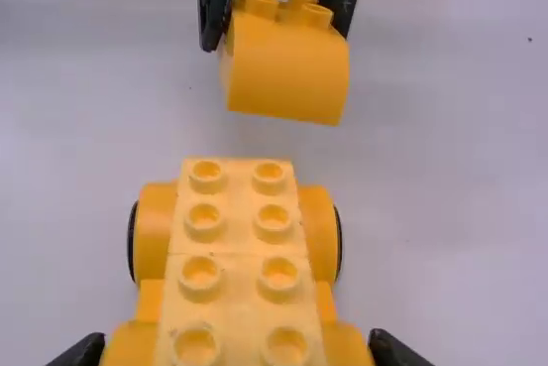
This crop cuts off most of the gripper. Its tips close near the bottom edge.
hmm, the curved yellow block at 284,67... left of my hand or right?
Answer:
right
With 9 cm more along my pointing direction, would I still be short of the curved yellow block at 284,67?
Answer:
No.
